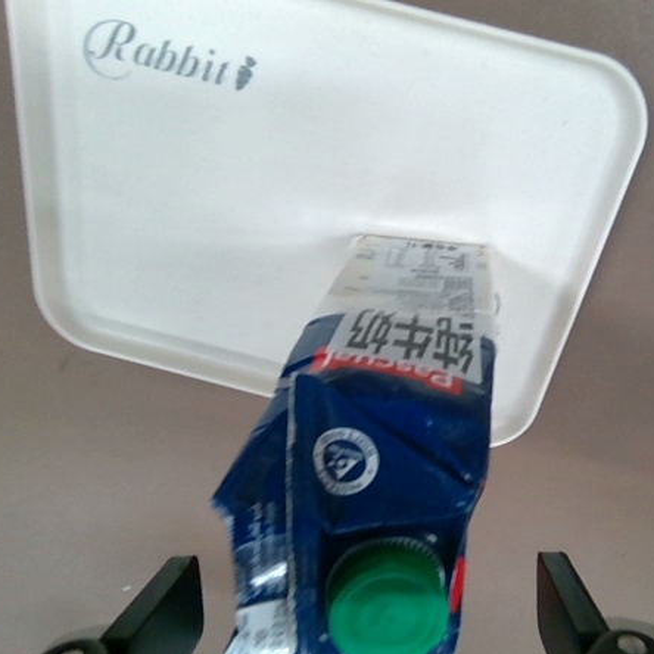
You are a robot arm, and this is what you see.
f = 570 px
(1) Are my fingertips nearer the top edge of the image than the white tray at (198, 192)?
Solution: No.
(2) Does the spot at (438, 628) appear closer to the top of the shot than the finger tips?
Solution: No.
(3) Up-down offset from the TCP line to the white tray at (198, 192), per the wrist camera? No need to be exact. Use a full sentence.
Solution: In the eye-in-hand camera, the up/down gap between the gripper's aim and the white tray is 130 millimetres up.
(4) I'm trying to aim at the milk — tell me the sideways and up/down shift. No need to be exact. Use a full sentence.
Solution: The planar move that aligns the end effector with the milk is 4 millimetres right and 28 millimetres up.
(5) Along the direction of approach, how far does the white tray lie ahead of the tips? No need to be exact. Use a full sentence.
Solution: Ignoring sideways offset, the white tray is ahead of the fingertips along the gripper's pointing direction by 153 millimetres.
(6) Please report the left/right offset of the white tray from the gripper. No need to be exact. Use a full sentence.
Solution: The off-center distance of the white tray from the gripper centerline is 98 millimetres left.
